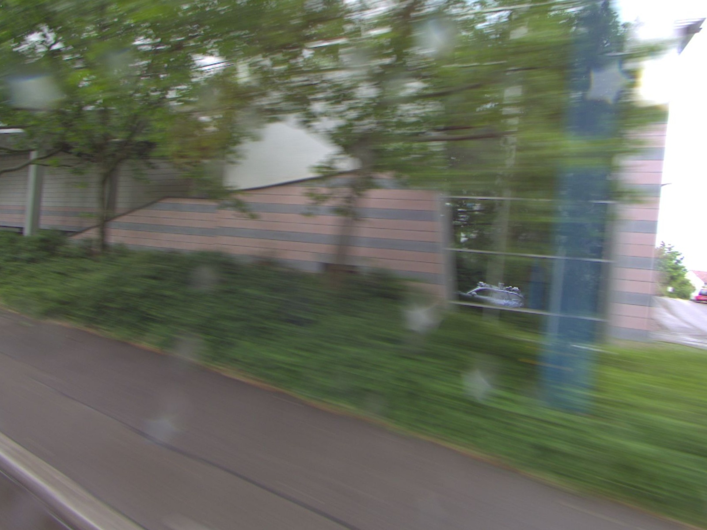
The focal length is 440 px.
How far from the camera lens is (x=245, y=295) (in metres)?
5.84

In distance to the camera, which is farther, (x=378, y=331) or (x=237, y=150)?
(x=237, y=150)

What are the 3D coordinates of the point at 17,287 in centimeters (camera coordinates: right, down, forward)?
(-623, 41, 790)

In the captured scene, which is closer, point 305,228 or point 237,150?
point 237,150

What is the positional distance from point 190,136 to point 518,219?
349 cm

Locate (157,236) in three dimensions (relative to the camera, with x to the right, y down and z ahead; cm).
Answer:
(-690, -96, 1512)

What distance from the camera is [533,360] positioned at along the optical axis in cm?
607

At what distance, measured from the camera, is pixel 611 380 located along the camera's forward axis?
5.02 m

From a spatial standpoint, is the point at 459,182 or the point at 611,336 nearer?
the point at 459,182

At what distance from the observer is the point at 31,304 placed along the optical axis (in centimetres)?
695

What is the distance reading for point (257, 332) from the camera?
17.7ft

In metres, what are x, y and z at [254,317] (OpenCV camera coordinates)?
(-1.28, 0.65, 5.59)

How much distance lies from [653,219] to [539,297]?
2741 millimetres

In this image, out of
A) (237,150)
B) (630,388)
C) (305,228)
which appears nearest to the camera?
(630,388)

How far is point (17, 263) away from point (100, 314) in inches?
161

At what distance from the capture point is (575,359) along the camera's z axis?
3867 mm

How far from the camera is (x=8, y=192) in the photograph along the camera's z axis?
88.4 feet

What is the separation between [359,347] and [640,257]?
7.66 m

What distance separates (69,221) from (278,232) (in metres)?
17.0

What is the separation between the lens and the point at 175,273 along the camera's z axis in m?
6.64

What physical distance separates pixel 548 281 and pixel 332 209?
579 centimetres

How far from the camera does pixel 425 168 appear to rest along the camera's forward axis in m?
4.23

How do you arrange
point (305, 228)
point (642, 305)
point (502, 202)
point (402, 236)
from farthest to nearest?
point (305, 228) → point (402, 236) → point (642, 305) → point (502, 202)
